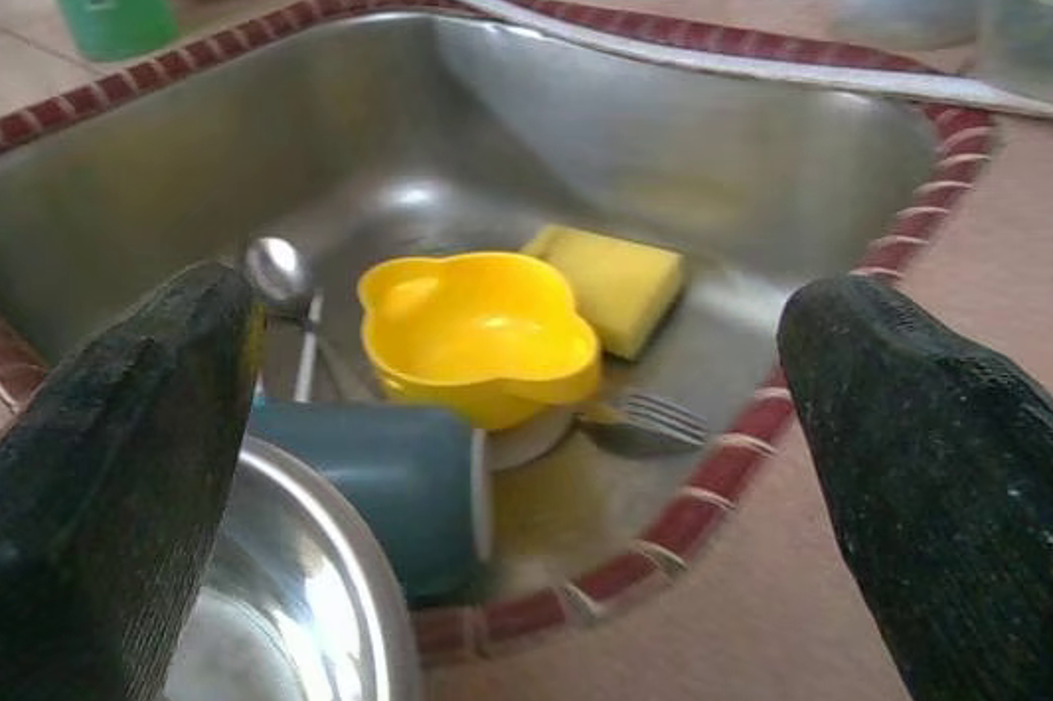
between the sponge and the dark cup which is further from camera The sponge.
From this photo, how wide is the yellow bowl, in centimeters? Approximately 11.2 cm.
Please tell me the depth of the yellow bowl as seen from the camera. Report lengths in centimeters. Approximately 41.8 cm.
